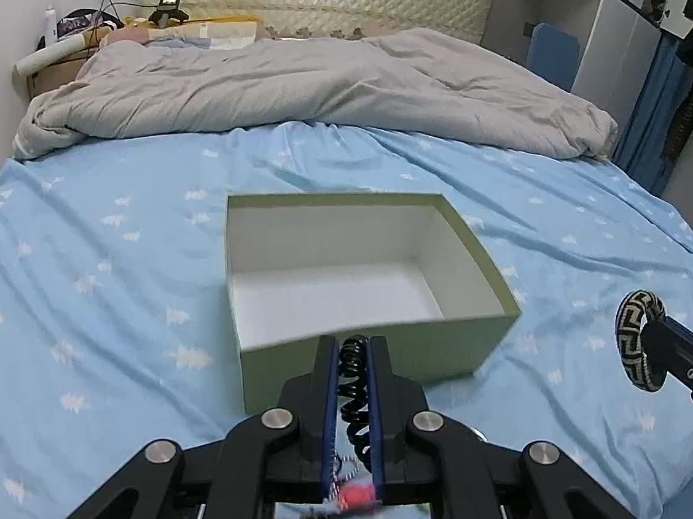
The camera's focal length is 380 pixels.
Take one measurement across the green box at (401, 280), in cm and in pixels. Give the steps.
True size ≈ 27.2 cm
Endpoints: (230, 306), (495, 267)
Size in pixels = √((495 - 230)² + (306 - 267)²) = 268 px
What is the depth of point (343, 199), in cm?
38.7
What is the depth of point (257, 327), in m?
0.366
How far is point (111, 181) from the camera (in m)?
0.510
